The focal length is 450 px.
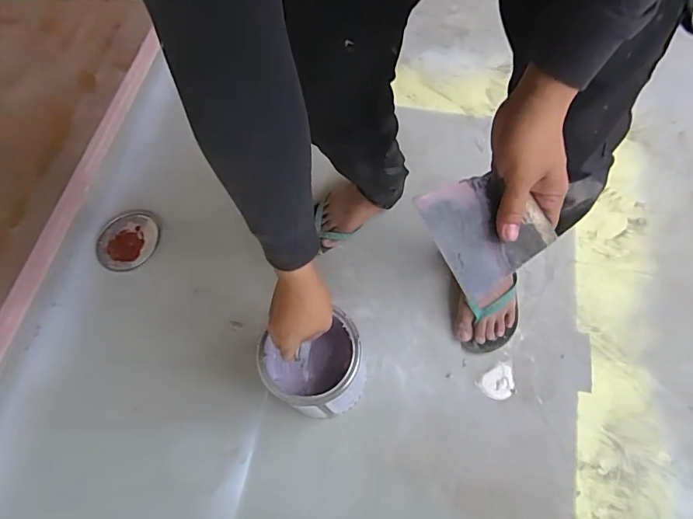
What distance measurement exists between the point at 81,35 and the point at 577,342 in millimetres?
1369

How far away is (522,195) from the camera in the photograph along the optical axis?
1.302 ft

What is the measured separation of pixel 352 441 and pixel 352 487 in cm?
7.5

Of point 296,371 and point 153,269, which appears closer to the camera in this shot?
point 296,371

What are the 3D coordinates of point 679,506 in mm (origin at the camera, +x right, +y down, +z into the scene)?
(523, 387, 701)

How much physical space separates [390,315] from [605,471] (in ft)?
1.459

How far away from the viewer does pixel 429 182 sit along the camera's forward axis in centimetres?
98.5

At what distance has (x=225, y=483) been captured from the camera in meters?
0.790

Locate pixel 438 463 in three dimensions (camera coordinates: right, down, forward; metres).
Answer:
(0.164, 0.364, 0.796)

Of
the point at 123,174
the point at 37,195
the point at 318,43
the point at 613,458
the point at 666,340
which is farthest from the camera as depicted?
the point at 123,174

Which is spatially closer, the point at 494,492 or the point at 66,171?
the point at 494,492

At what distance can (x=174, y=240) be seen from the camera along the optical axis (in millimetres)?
1002

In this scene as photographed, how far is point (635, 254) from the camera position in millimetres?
894

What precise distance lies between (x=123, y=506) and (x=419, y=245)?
73.1 cm

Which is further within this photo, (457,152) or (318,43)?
(457,152)

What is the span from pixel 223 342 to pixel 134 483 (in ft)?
0.945

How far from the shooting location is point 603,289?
34.19 inches

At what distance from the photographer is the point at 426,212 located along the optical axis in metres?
0.432

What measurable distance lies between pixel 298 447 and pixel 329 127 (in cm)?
57.2

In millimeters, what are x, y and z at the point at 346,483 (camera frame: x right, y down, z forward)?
(1, 396, 788)

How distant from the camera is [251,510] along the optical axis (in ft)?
2.554

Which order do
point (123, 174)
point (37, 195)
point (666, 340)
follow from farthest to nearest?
1. point (123, 174)
2. point (37, 195)
3. point (666, 340)

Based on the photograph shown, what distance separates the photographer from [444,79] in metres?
1.159
